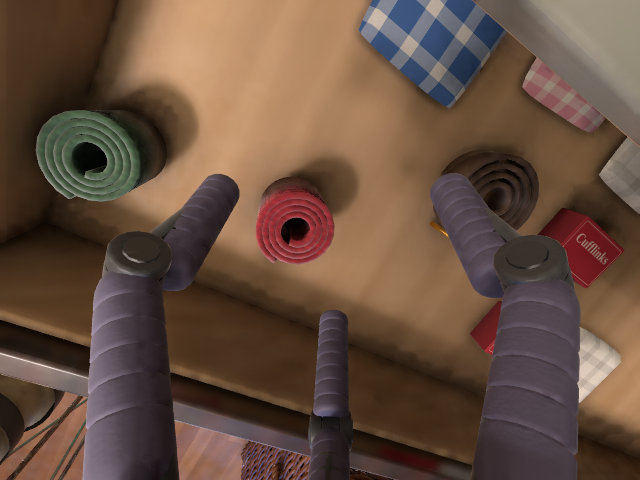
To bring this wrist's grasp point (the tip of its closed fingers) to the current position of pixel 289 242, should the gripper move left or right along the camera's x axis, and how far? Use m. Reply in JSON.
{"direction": "left", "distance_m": 0.028}

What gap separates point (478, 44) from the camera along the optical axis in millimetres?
248

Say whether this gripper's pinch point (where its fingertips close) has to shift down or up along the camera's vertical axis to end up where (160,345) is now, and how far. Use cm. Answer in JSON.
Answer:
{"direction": "down", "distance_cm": 1.8}

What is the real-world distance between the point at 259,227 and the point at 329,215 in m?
0.050

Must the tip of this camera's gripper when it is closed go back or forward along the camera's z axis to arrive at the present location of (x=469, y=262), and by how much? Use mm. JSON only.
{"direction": "back", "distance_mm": 46}

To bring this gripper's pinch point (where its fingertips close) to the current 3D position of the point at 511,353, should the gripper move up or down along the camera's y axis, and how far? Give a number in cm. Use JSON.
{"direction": "down", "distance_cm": 1.7}

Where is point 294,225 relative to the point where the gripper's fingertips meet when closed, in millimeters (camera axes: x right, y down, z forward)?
(-26, -16, 141)

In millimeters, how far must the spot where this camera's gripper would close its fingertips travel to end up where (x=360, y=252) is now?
186

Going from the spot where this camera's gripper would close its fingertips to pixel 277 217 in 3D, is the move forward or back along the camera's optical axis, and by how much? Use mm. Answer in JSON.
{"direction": "forward", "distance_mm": 97}

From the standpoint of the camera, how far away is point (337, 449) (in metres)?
0.112

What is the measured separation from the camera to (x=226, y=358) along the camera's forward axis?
0.783 feet

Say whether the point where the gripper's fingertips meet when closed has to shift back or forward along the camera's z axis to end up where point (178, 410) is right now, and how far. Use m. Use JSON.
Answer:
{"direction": "forward", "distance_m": 0.072}

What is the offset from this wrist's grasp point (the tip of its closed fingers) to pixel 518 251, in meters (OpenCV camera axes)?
(0.039, -0.001, -0.057)

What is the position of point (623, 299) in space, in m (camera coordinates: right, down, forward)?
(0.353, 0.069, 0.380)

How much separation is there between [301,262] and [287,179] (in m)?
0.072

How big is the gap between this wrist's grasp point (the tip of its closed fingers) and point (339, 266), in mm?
187

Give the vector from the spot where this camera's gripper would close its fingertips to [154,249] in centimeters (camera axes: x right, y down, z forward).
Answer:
(-4.5, -0.2, -5.1)

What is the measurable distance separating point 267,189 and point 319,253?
0.072m

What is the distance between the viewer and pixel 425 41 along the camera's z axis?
241 millimetres

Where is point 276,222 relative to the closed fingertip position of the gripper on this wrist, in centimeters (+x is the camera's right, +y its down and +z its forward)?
(-3.6, -1.6, 9.9)
